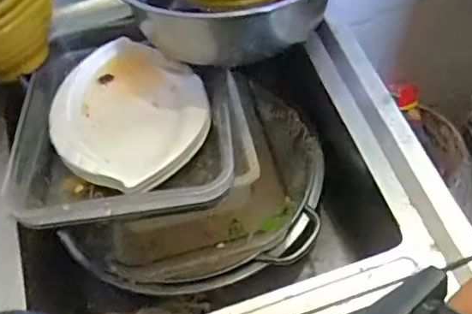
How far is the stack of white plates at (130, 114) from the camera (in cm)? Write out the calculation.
Opposite edges: (48, 116), (211, 117)
Real size ~ 21.4 cm
Apparent size = sqrt((211 - 48)**2 + (117 - 116)**2) = 163 px
Focal length ~ 570 px
Distance from the camera = focal length * real size / apparent size = 570 * 21.4 / 163 = 74.8 cm
